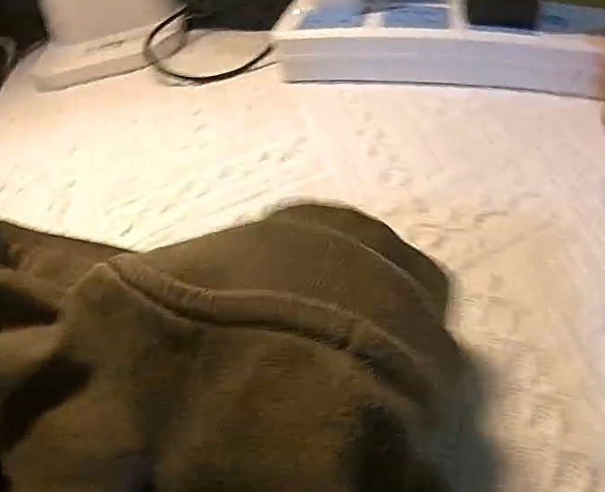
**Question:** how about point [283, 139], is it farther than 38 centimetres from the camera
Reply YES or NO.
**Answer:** NO

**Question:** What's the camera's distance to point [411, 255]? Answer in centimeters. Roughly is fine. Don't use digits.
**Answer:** thirteen centimetres

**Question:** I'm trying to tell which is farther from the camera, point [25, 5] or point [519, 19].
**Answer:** point [25, 5]

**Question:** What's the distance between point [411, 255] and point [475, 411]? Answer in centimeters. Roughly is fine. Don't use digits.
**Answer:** four centimetres

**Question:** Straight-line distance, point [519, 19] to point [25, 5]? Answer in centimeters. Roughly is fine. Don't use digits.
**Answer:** thirty-seven centimetres

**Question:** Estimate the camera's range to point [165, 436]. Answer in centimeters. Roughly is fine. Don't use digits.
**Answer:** ten centimetres

